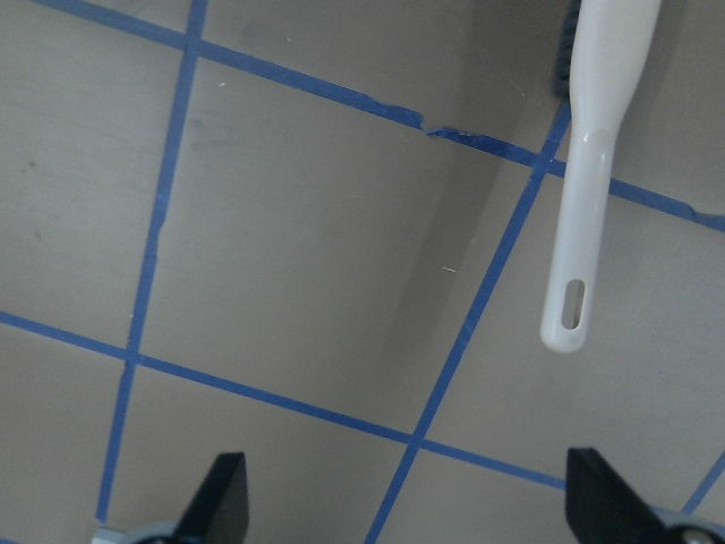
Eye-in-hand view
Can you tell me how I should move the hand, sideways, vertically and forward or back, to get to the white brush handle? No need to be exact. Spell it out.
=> Eleven centimetres right, seventeen centimetres up and twelve centimetres forward
